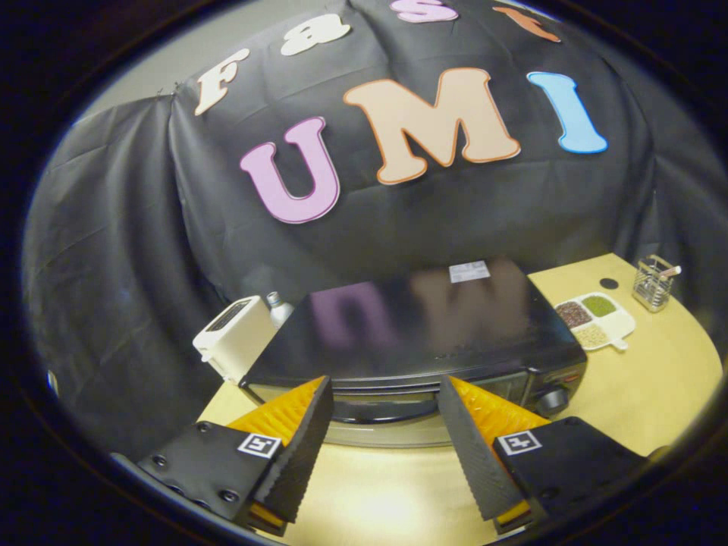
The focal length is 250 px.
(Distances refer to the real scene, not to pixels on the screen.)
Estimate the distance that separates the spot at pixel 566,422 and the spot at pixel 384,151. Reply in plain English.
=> Going straight from the spot at pixel 566,422 to the spot at pixel 384,151 covers 61.8 cm.
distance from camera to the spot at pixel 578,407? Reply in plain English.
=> Seen from the camera, the spot at pixel 578,407 lies at a depth of 19.2 cm.
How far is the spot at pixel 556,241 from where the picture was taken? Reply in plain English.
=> Measured from the camera, the spot at pixel 556,241 is 50.9 cm away.
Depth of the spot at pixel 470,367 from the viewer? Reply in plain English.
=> The distance from the camera to the spot at pixel 470,367 is 15.5 cm.
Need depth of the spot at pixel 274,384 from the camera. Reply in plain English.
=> The spot at pixel 274,384 sits 20.1 cm from the camera.
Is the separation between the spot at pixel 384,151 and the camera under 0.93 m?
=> Yes
